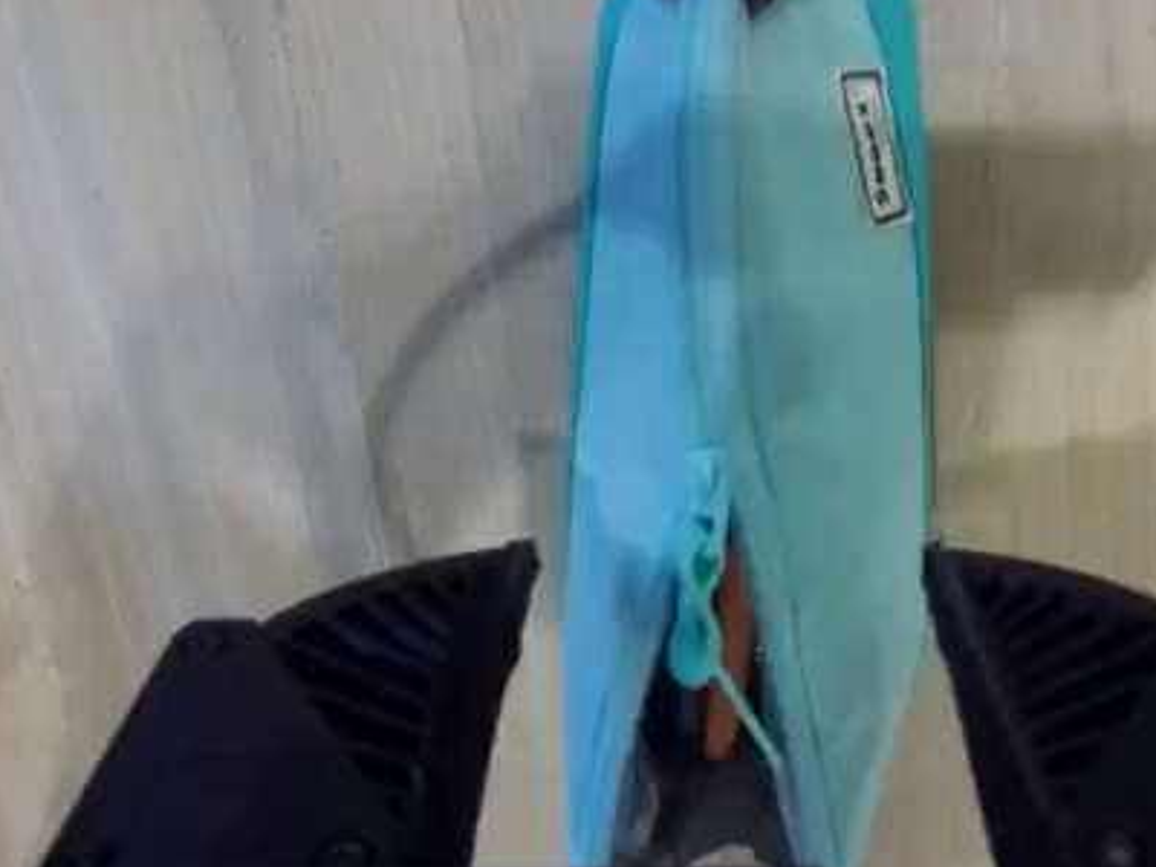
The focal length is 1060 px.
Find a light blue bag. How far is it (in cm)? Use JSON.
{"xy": [749, 336], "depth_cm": 19.5}
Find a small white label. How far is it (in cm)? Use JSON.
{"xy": [859, 85], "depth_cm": 22.3}
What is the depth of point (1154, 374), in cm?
28.0
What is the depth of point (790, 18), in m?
0.20
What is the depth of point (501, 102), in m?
0.28
